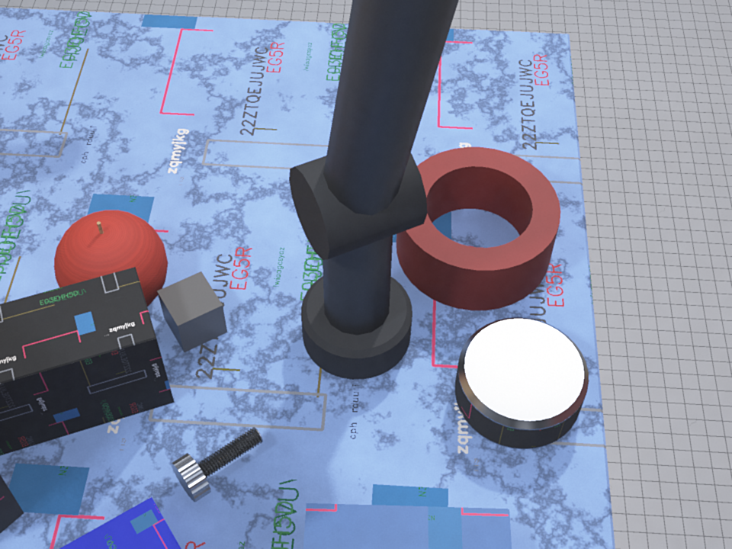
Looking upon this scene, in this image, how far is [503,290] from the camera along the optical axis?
721 millimetres

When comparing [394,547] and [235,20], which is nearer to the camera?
[394,547]

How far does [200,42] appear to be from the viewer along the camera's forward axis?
0.906 metres

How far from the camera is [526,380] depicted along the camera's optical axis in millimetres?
662

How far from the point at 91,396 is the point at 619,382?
997 millimetres

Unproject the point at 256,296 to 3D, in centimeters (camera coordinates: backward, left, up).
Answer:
(-74.2, 7.9, -1.6)

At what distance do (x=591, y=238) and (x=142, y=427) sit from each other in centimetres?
110.2

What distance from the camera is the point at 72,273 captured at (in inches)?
26.81

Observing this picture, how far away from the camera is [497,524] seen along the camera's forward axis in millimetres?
608

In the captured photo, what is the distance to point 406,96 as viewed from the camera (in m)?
0.470

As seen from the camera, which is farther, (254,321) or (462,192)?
(462,192)

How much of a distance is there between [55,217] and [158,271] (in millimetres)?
134

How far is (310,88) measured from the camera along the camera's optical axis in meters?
0.872

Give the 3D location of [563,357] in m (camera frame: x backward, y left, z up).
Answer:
(-0.673, -0.129, -0.055)

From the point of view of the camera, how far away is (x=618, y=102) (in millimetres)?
1829

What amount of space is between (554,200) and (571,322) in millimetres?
88

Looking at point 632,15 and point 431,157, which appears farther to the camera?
point 632,15
